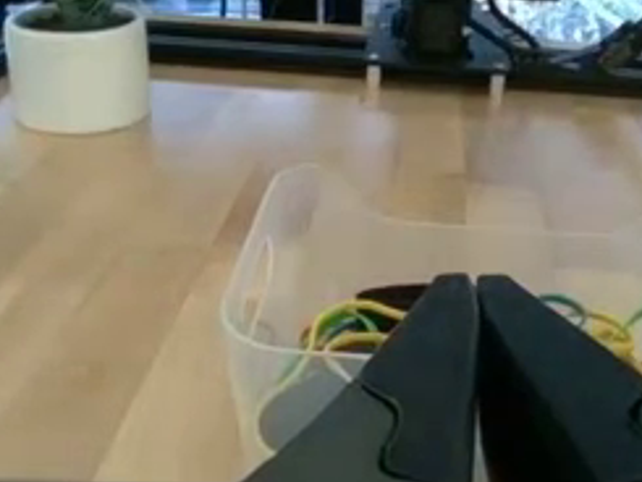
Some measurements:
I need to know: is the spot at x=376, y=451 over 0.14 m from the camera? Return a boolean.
false
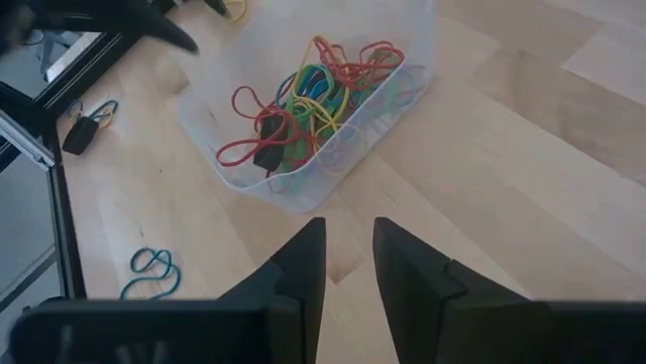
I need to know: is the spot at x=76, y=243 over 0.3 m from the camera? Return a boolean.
true
